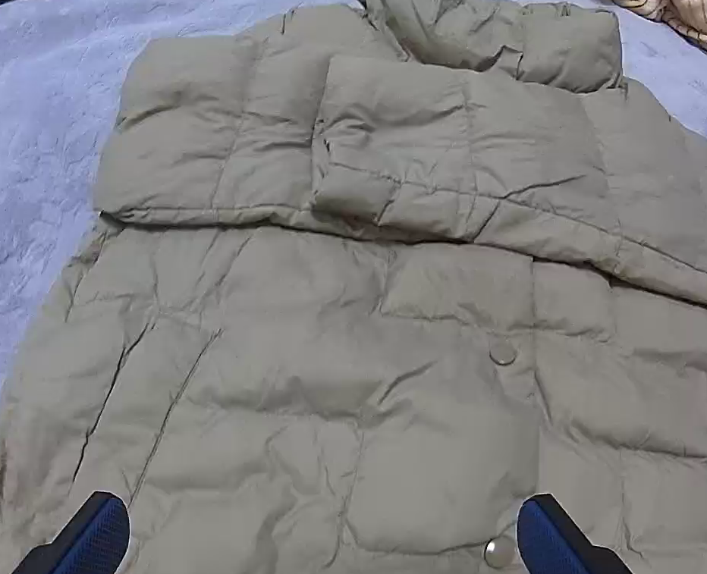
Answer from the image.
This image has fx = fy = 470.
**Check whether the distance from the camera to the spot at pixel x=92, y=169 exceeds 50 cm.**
no

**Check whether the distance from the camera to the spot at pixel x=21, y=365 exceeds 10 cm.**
yes

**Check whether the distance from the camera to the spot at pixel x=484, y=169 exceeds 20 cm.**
yes

